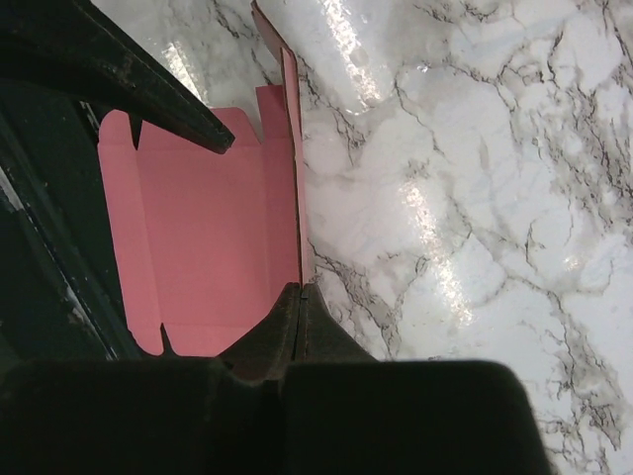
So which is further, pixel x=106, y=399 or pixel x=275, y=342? pixel x=275, y=342
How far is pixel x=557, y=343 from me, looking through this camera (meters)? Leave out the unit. 0.263
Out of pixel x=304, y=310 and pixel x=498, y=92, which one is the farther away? pixel x=498, y=92
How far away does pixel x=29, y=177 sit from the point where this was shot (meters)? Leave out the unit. 0.246
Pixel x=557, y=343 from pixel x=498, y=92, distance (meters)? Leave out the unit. 0.171
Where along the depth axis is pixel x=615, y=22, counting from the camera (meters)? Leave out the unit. 0.220
